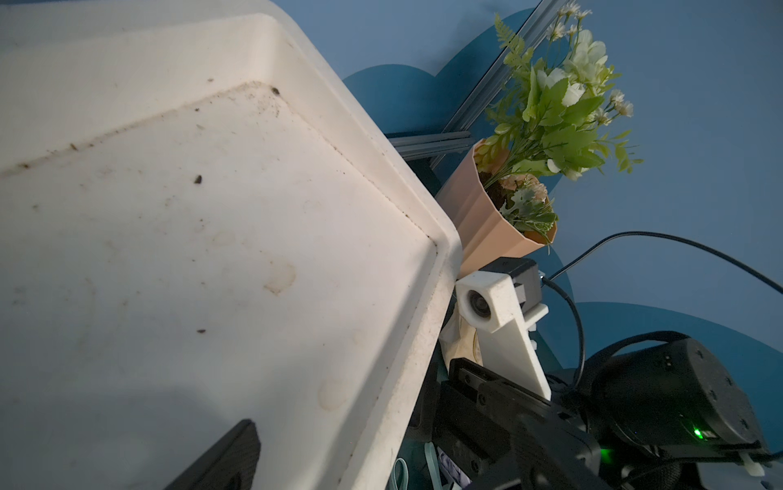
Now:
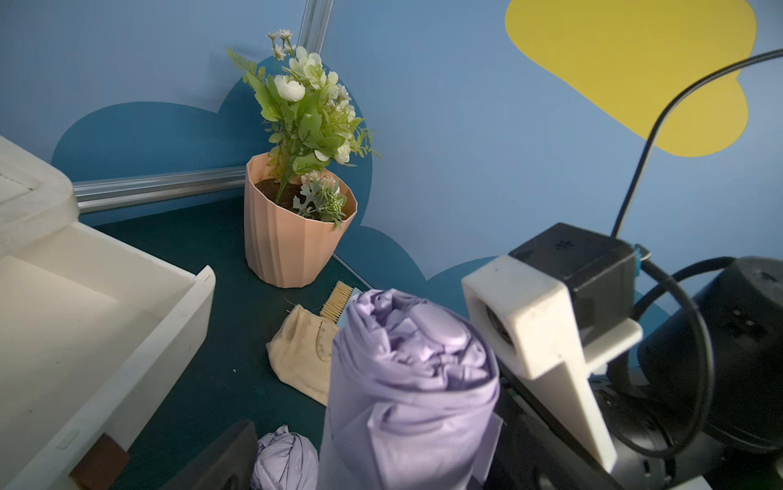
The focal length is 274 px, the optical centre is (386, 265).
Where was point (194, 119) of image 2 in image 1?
[415, 82]
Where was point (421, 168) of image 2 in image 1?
[636, 193]
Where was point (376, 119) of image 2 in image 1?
hidden
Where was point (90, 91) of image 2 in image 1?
[362, 53]
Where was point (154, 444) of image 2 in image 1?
hidden
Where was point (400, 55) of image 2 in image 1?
[688, 50]
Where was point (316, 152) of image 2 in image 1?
[549, 161]
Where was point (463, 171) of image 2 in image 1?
[698, 216]
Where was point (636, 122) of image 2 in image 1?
out of view
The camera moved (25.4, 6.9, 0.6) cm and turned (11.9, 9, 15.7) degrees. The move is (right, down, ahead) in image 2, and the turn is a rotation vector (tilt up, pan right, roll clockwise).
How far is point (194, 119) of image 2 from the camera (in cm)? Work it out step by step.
In image 1: (415, 82)
Lens distortion: small, but non-square pixels can throw off triangulation
Depth by eye ≈ 49.3 cm
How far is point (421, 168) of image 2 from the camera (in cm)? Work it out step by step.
In image 1: (636, 193)
Lens distortion: small
Without the rotation = (636, 193) rotated by (-11.9, -9, -15.7) degrees = (541, 206)
Shift in x = 541 - 421 = 120 px
Pixels from centre = 541 - 386 = 155 px
Depth = (focal length × move right - pixels from centre × move ahead) / shift = (274 × 25.4 - 155 × 0.6) / 120 = (6959.6 - 93) / 120 = 6866.6 / 120 = 57.2 cm
